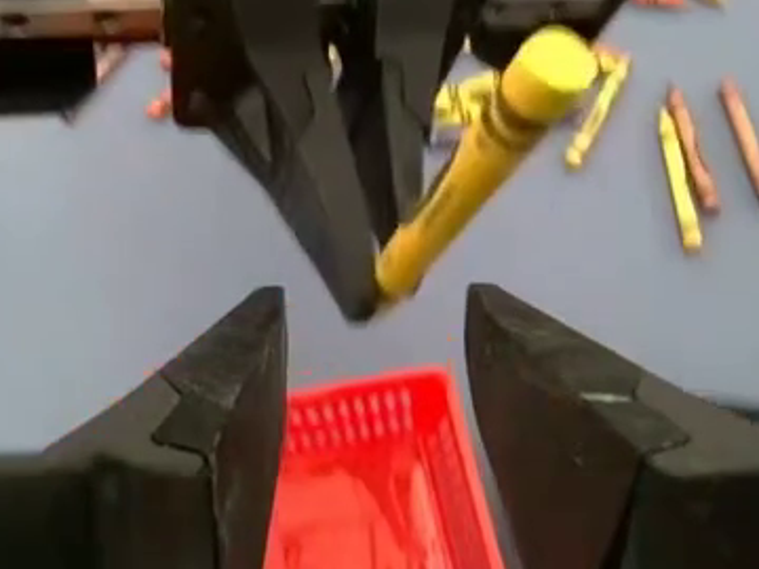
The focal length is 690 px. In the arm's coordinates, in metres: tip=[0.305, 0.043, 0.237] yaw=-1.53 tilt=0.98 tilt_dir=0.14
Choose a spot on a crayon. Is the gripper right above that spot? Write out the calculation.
Crayon: pixel (500, 142)
Spot straight below the gripper: (414, 559)
Gap right in the image ~ 0.018 m
Gap up in the image ~ 0.008 m
Image right, in the arm's axes = (cos(yaw), sin(yaw)) = (cos(-1.53), sin(-1.53)) = (0.041, -0.999)
Image up, in the arm's axes = (-sin(yaw), cos(yaw)) = (0.999, 0.041)
Move = gap right * image right + gap up * image up = 0.018 * (0.041, -0.999) + 0.008 * (0.999, 0.041) = (0.009, -0.018) m
Target = tip + move = (0.305, 0.043) + (0.009, -0.018) = (0.314, 0.025) m
Length of the move = sqrt(0.009**2 + (-0.018)**2) = 0.02012 m
Lined up (within 0.02 m)? 0.02012 >= 0.02, so no
